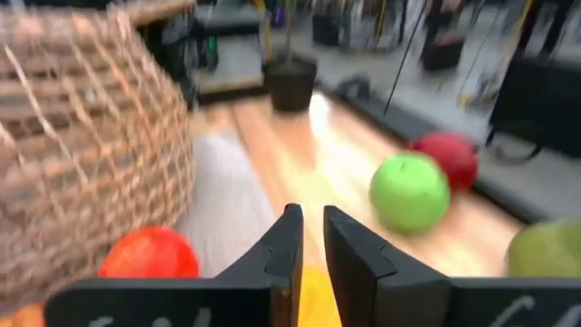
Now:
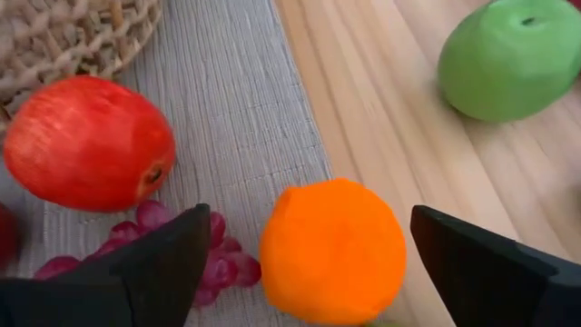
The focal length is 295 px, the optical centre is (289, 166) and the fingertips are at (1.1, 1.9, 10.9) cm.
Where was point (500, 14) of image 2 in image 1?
[388, 168]
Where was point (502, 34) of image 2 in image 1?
[393, 176]
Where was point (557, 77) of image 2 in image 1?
[431, 193]
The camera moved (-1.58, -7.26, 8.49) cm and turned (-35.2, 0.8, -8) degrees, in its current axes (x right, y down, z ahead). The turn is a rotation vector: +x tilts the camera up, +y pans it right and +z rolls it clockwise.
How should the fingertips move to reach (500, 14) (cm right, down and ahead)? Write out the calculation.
In image 1: (388, 168)
Lens distortion: small
Without the rotation = (388, 168) rotated by (35.2, -0.8, 8) degrees = (415, -19)
Parallax in x = 415 - 500 = -85 px
Pixels from centre = 415 - 289 = 126 px
Depth = (focal length · move right - pixels from centre · move ahead) / parallax = (295 · (-1.58) - 126 · 8.49) / (-85) = (-466.1 - 1069.74) / (-85) = -1535.84 / (-85) = 18.1 cm
Right of the camera ≈ 13.2 cm
Down from the camera ≈ -9.5 cm
From the fingertips = (right, down, depth) - fingertips = (13.2, -9.5, 18.1) - (1.1, 1.9, 10.9) = (12.1, -11.4, 7.2) cm
If I closed now, would that point be between the fingertips? no
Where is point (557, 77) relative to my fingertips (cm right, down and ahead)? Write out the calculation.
In image 1: (431, 193)
Lens distortion: small
Without the rotation = (431, 193) rotated by (35.2, -0.8, 8) degrees = (451, 21)
Parallax in x = 451 - 557 = -106 px
Pixels from centre = 451 - 289 = 162 px
Depth = (focal length · move right - pixels from centre · move ahead) / parallax = (295 · (-1.58) - 162 · 8.49) / (-106) = (-466.1 - 1375.38) / (-106) = -1841.48 / (-106) = 17.4 cm
Right of the camera ≈ 16.1 cm
Down from the camera ≈ -5.3 cm
From the fingertips = (right, down, depth) - fingertips = (16.1, -5.3, 17.4) - (1.1, 1.9, 10.9) = (15.0, -7.2, 6.5) cm
If I closed now, would that point be between the fingertips? no
